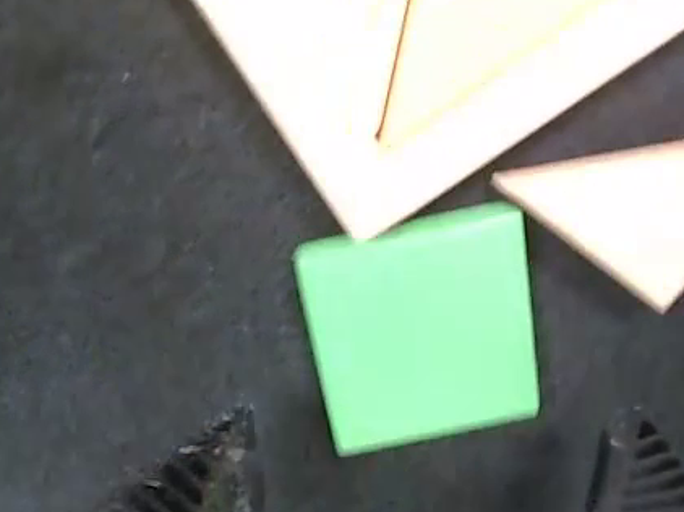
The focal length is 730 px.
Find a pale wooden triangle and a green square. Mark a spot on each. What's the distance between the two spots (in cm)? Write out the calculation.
Pale wooden triangle: at (652, 211), depth ≈ 12.1 cm
Green square: at (417, 310), depth ≈ 12.4 cm
Offset in the image plane ≈ 4.1 cm
Depth offset = 12.4 − 12.1 = 0.3 cm
Distance = √(offset in the image plane² + depth offset²) = √(4.1² + 0.3²) = 4.1 cm
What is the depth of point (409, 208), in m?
0.121
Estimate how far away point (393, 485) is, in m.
0.149
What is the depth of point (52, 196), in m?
0.125
